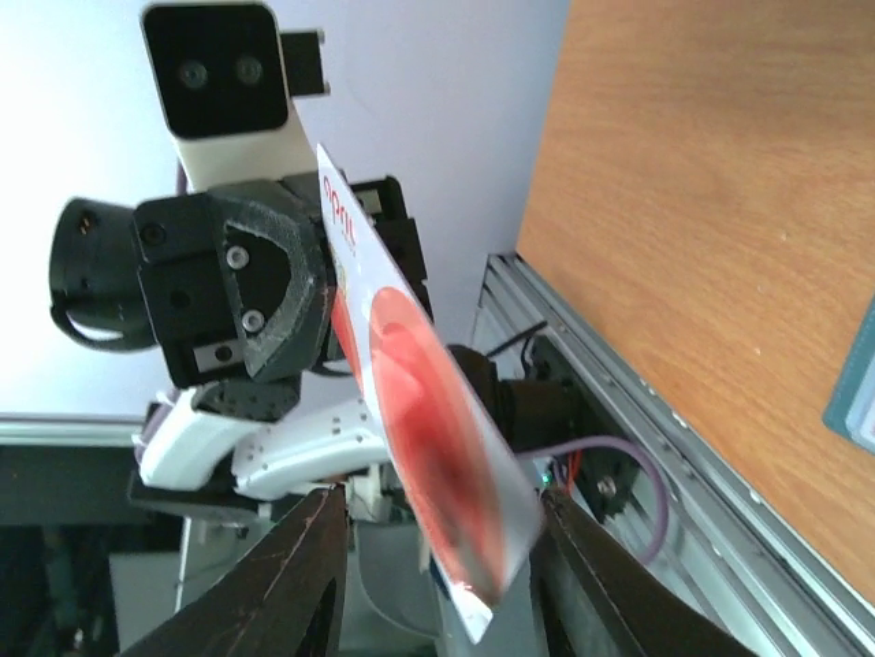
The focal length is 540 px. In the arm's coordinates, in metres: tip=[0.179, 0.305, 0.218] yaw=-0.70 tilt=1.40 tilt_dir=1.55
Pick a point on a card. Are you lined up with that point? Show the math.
Card: at (472, 498)
Where the gripper would land, going straight down: (437, 515)
Gap right in the picture ≈ 0.012 m
Gap up in the picture ≈ 0.002 m
Picture right, in the arm's axes = (cos(yaw), sin(yaw)) = (cos(-0.70), sin(-0.70)) = (0.765, -0.644)
Picture up, in the arm's axes = (-sin(yaw), cos(yaw)) = (0.644, 0.765)
Move = gap right × picture right + gap up × picture up = 0.012 × (0.765, -0.644) + 0.002 × (0.644, 0.765) = (0.010, -0.006) m
Goal = tip + move = (0.179, 0.305) + (0.010, -0.006) = (0.189, 0.299) m
Distance to move = √(0.010² + (-0.006)²) = 0.012 m
Lined up (within 0.02 m)? 0.012 < 0.02, so yes
